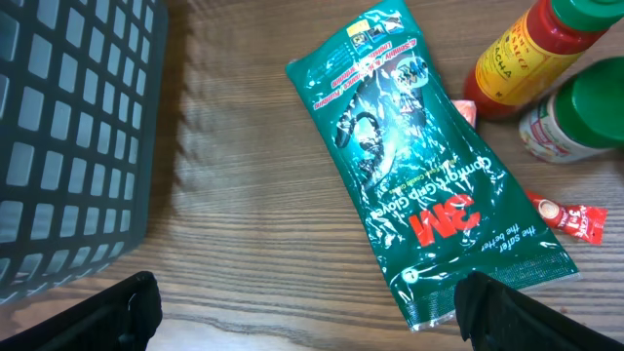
What's the depth of point (62, 210) in this frame? Roughly is fine.
Somewhere near 23 centimetres.
From the camera, how far is point (254, 121)? Roughly is fine.
Roughly 36 centimetres.
How far off is point (210, 80) from whoever took this picture? Roughly is fine.
I'd say 37 centimetres.
Depth to point (591, 279), please. Roughly is fine.
29 centimetres from the camera.
distance from camera to point (288, 214)? Roughly is fine.
34 centimetres, roughly.
Tell me the distance between the camera and point (286, 84). Roughly is fine.
About 36 centimetres.
Is the separation between point (112, 125) and the camera under 50 centimetres?
yep
